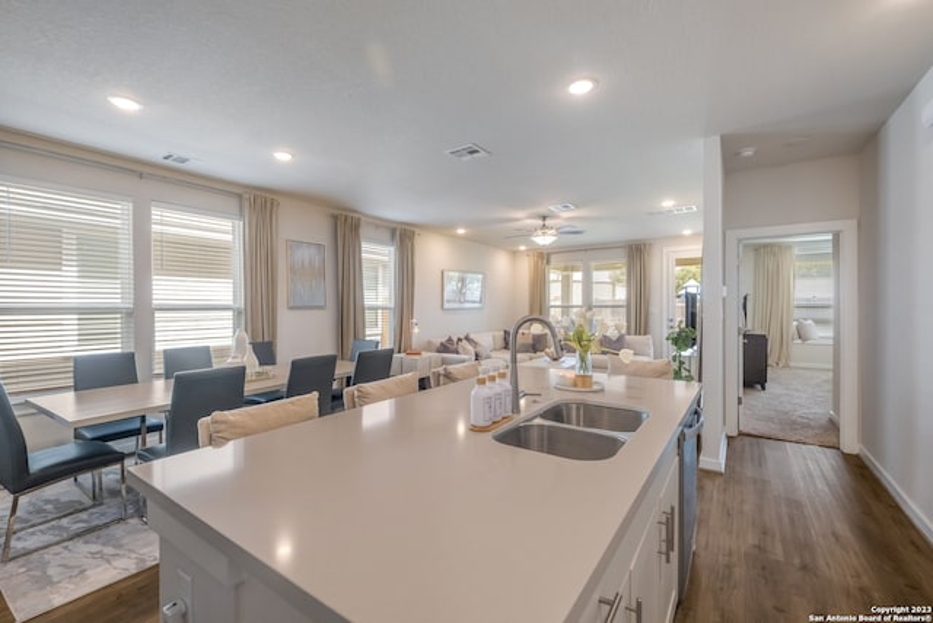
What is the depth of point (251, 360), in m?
3.301
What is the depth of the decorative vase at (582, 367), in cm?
212.2
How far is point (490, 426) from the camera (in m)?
1.433
